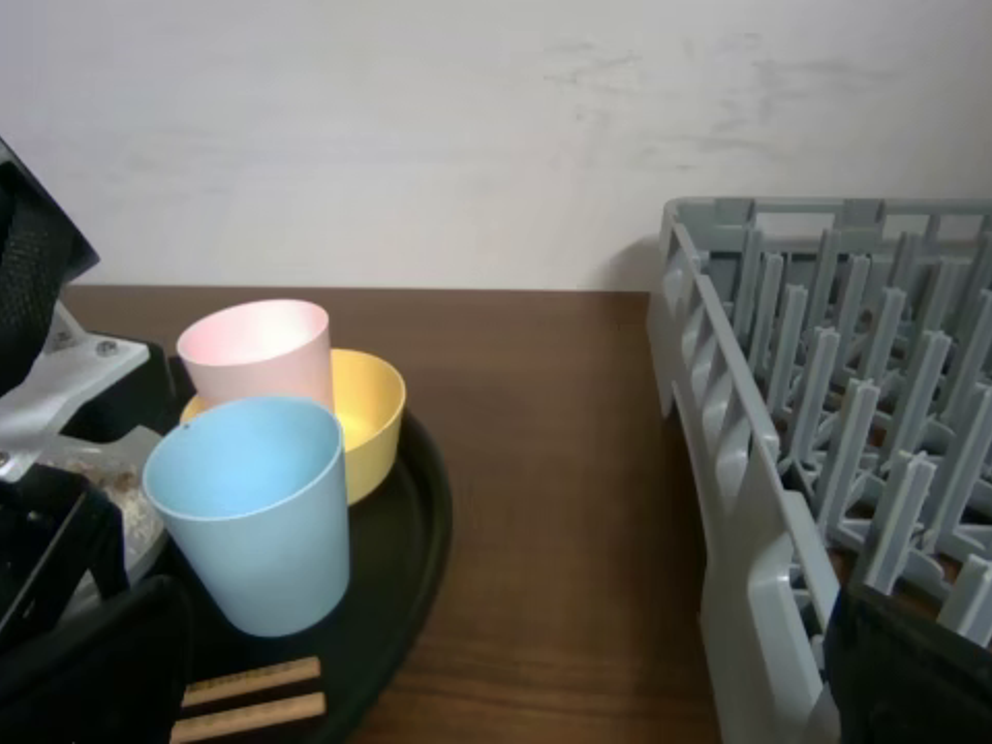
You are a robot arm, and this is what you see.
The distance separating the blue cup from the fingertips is 24 cm.
